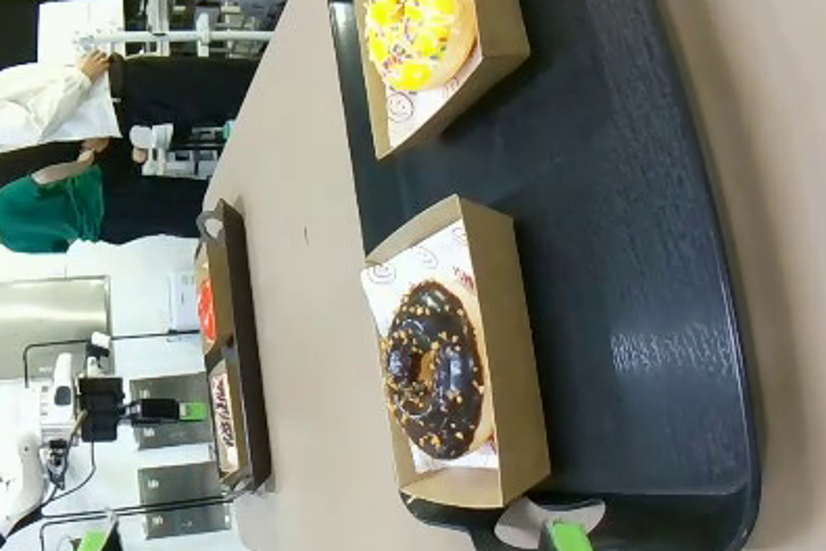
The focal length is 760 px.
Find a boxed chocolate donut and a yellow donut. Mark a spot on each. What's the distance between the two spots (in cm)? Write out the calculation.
Boxed chocolate donut: at (445, 293), depth ≈ 35.9 cm
Yellow donut: at (418, 7), depth ≈ 35.5 cm
Offset across the image ≈ 14.5 cm
Depth offset = 35.9 − 35.5 = 0.4 cm
Total distance = √(offset across the image² + depth offset²) = √(14.5² + 0.4²) = 14.5 cm
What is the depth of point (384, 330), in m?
0.42
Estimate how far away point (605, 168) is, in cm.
28.5
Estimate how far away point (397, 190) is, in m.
0.47
